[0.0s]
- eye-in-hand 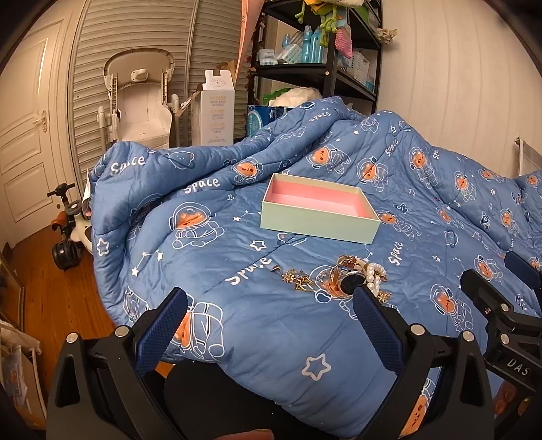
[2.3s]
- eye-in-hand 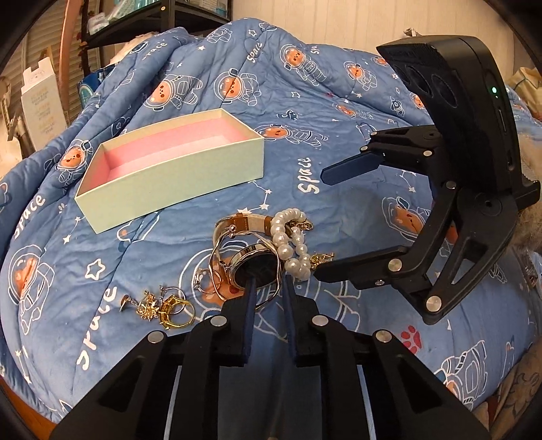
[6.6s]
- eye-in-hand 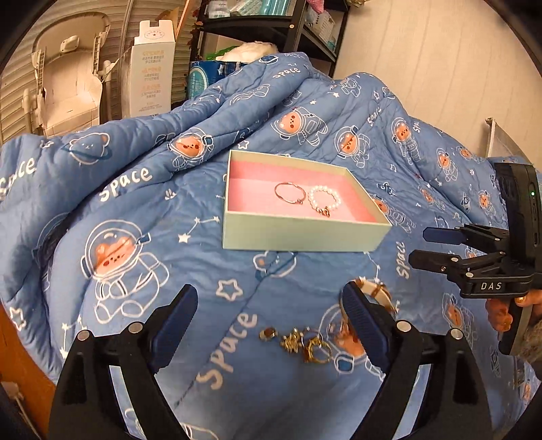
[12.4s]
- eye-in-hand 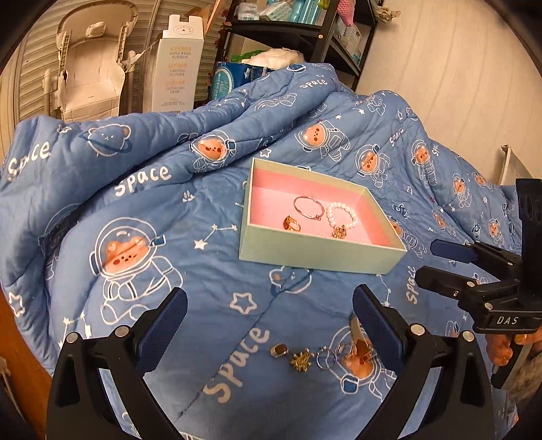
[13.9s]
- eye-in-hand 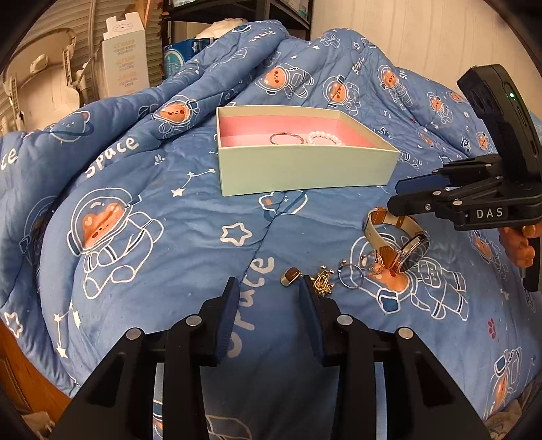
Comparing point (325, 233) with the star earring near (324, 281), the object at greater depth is point (325, 233).
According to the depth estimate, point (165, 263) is 4.8 in from the camera.
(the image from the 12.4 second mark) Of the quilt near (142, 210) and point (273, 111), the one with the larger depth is point (273, 111).
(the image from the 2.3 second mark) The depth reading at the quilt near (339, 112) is 16.8 in.
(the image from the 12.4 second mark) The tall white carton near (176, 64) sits 13.6 in from the camera.
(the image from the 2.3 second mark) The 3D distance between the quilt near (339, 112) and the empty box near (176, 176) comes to 16.8 in.
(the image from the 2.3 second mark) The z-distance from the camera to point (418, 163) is 4.7 in.
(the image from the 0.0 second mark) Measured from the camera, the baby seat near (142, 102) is 38.3 in away.
